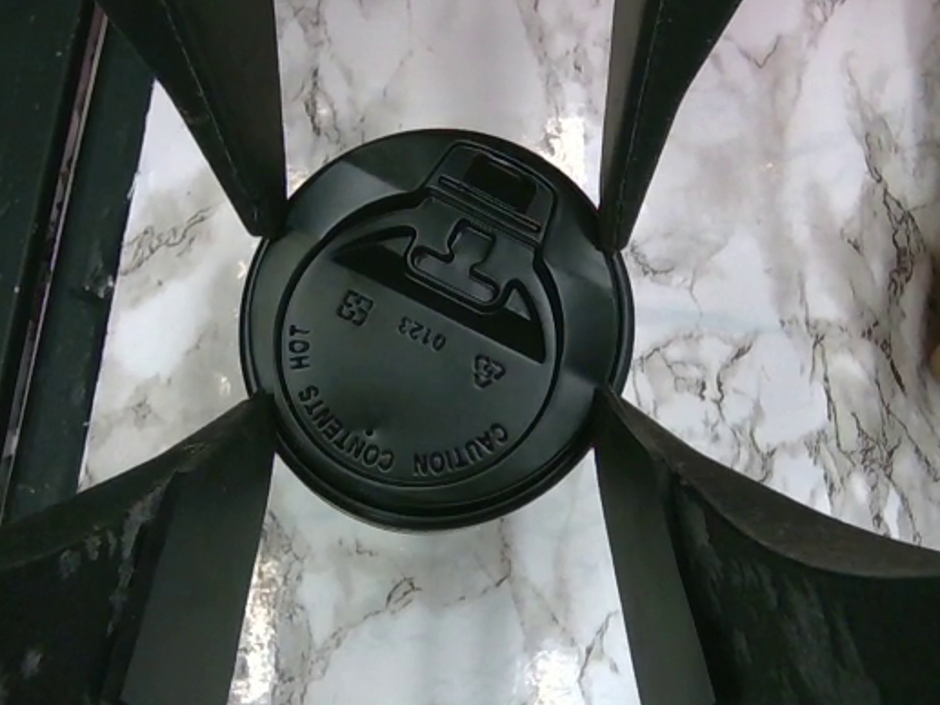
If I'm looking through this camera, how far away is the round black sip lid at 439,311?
0.150 metres.
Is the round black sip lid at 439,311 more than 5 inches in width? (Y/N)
N.
